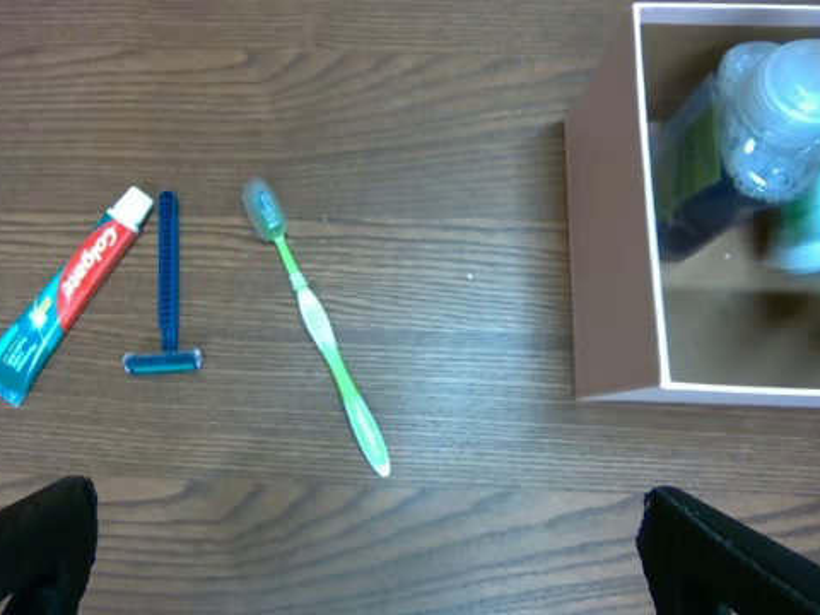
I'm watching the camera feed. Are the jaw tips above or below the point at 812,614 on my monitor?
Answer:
In the frame, the jaw tips are above the point at 812,614.
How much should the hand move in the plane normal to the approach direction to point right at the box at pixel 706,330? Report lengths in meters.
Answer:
It's 0.202 m to the right and 0.086 m down.
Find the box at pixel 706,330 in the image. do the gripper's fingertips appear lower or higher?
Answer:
The gripper's fingertips are lower in the image.
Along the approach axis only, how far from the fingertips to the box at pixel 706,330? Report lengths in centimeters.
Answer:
22.3 cm ahead.
